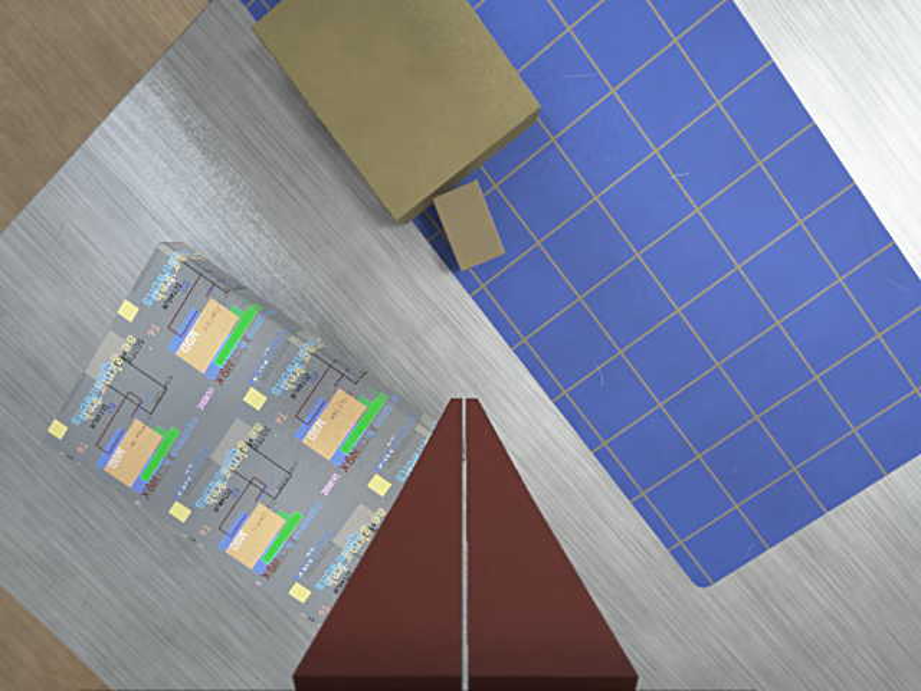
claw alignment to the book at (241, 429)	15 centimetres left / 13 centimetres down.
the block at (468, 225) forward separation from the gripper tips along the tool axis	20 centimetres.
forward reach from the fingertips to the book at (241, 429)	17 centimetres.
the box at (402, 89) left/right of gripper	Left.
